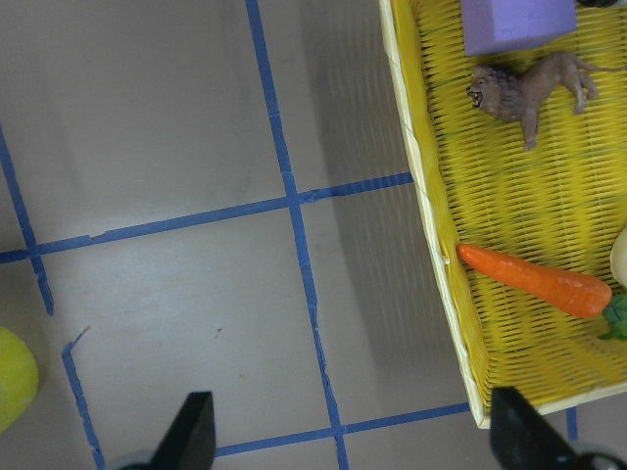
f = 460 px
How far is the surface at x=463, y=136 from me, looking through this camera? Answer: Approximately 398 millimeters.
In the actual world, the surface at x=463, y=136 is how far from the surface at x=332, y=25? Answer: Approximately 147 millimeters.
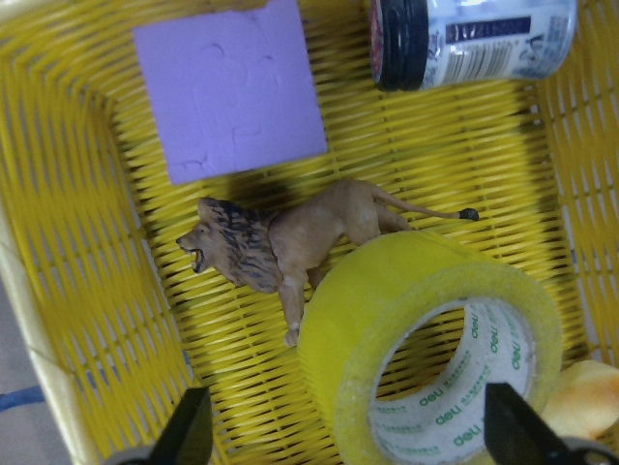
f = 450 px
How far is the surface at x=483, y=285 from me, looking through this camera? Answer: Approximately 177 millimeters.
In the actual world, the surface at x=255, y=117 is how far from the surface at x=331, y=191? Answer: Approximately 56 millimeters.
